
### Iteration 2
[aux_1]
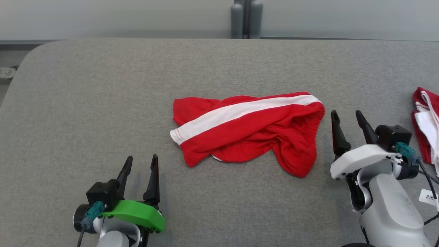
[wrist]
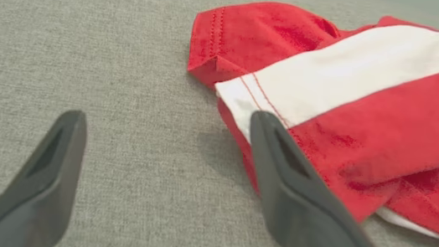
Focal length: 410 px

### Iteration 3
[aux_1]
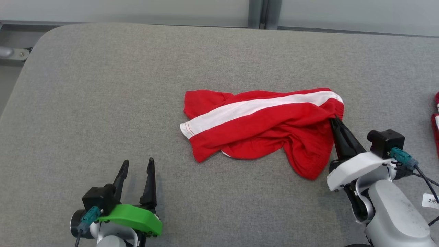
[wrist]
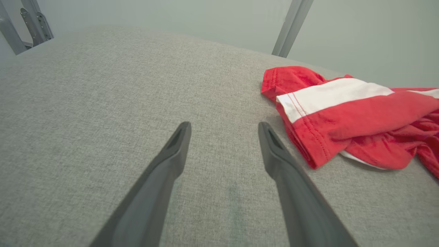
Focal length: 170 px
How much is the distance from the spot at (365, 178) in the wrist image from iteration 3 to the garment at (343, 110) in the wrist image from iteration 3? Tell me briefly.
approx 7.6 centimetres
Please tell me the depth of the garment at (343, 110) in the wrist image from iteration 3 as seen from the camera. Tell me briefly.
Around 16.7 centimetres.
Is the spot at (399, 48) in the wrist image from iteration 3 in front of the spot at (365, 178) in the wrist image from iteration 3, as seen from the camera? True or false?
False
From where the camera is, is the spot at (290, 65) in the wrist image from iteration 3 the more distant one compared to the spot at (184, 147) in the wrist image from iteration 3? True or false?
True
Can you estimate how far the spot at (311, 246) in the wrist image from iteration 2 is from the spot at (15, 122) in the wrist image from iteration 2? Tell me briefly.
roughly 15.0 centimetres
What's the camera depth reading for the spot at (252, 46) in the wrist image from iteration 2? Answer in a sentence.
The depth is 22.6 centimetres.
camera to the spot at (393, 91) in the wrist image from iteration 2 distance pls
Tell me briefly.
About 18.9 centimetres.
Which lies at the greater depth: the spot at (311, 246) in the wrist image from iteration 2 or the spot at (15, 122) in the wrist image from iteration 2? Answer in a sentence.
That's the spot at (15, 122) in the wrist image from iteration 2.
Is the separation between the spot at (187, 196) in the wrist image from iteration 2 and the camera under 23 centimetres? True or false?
True
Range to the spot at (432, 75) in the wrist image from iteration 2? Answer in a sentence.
It's 20.0 centimetres away.
